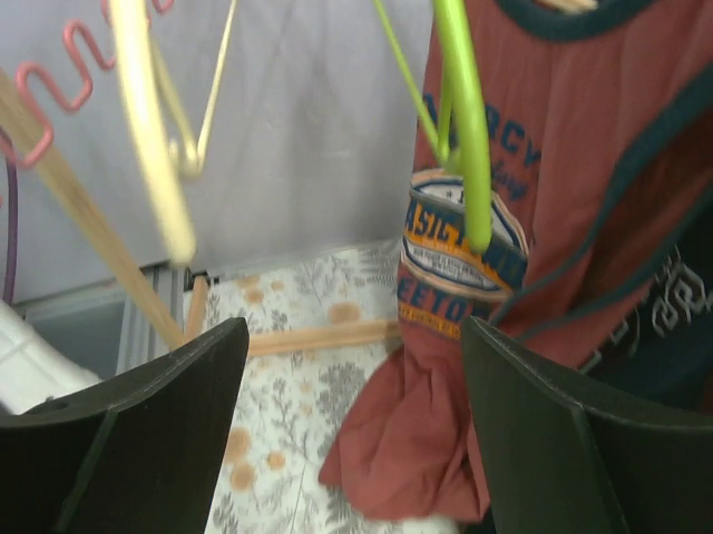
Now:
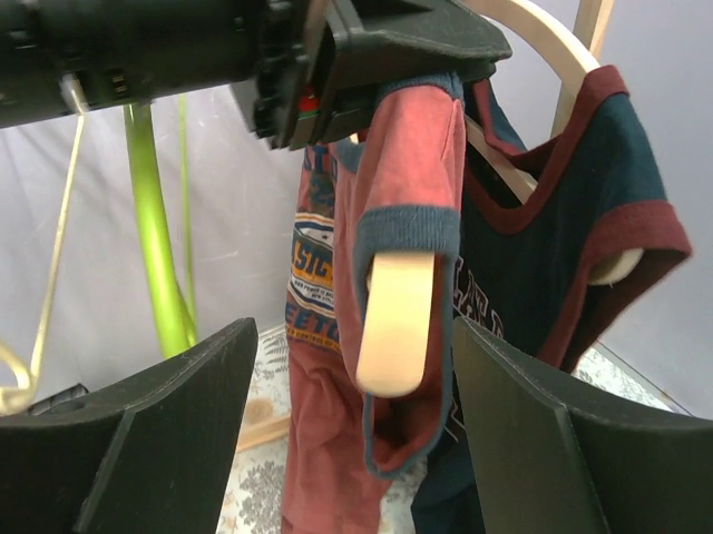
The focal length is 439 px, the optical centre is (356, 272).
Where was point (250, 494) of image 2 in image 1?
[328, 387]
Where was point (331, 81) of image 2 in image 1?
out of view
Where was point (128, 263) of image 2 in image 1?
[247, 142]
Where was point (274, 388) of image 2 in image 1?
[363, 296]
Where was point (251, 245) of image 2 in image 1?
[367, 147]
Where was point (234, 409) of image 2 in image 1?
on the gripper
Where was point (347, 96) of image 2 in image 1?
out of view
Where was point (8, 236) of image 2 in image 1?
hidden
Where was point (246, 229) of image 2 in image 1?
[366, 129]
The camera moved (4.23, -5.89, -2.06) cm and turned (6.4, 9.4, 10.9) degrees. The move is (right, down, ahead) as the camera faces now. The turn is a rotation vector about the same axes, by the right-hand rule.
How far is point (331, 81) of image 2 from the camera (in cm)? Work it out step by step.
In image 1: out of view, so can't triangulate
Depth ≈ 13.8 cm
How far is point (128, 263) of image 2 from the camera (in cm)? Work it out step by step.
In image 1: (247, 142)
Lens distortion: small
Corrected for the turn = (247, 142) rotated by (-6.4, -9.4, -10.9) degrees = (151, 218)
Disparity in y = 218 − 263 = -45 px
Pixels from centre = 218 − 272 = -54 px
Depth = (focal length × move down − pixels from centre × move ahead) / disparity = (439 × (-5.89) − (-54) × (-2.06)) / (-45) = (-2585.71 − 111.24) / (-45) = -2696.95 / (-45) = 59.9 cm
